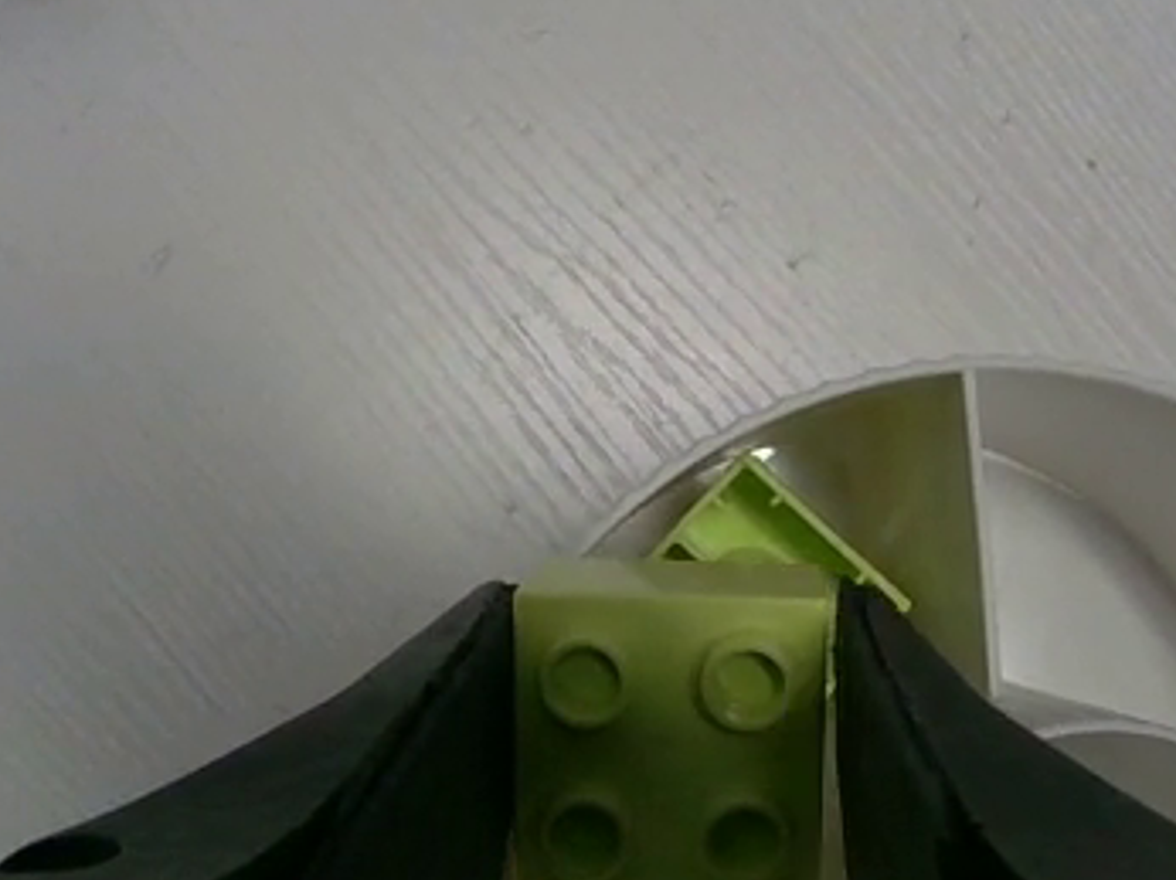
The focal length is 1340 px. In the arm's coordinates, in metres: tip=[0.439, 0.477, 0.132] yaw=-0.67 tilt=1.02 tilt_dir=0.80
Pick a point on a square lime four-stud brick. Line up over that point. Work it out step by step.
Square lime four-stud brick: pixel (671, 677)
Where the gripper would land: (678, 616)
Offset right in the image ≈ -0.001 m
Offset up in the image ≈ -0.007 m
Image right, in the arm's axes = (cos(yaw), sin(yaw)) = (cos(-0.67), sin(-0.67)) = (0.784, -0.621)
Image up, in the arm's axes = (-sin(yaw), cos(yaw)) = (0.621, 0.784)
Move = offset right * image right + offset up * image up = -0.001 * (0.784, -0.621) + (-0.007) * (0.621, 0.784) = (-0.005, -0.005) m
New position = tip + move = (0.439, 0.477) + (-0.005, -0.005) = (0.434, 0.472) m
Distance to move = sqrt((-0.005)^2 + (-0.005)^2) = 0.007 m
Lined up to begin with (within 0.02 m)? 0.007 < 0.02, so yes
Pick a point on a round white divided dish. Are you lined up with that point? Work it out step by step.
Round white divided dish: pixel (1123, 565)
Where the gripper would land: (678, 616)
Offset right in the image ≈ 0.103 m
Offset up in the image ≈ 0.012 m
Image right, in the arm's axes = (cos(yaw), sin(yaw)) = (cos(-0.67), sin(-0.67)) = (0.784, -0.621)
Image up, in the arm's axes = (-sin(yaw), cos(yaw)) = (0.621, 0.784)
Move = offset right * image right + offset up * image up = 0.103 * (0.784, -0.621) + 0.012 * (0.621, 0.784) = (0.088, -0.055) m
New position = tip + move = (0.439, 0.477) + (0.088, -0.055) = (0.527, 0.422) m
Distance to move = sqrt(0.088^2 + (-0.055)^2) = 0.104 m
Lined up (within 0.02 m)? 0.104 >= 0.02, so no
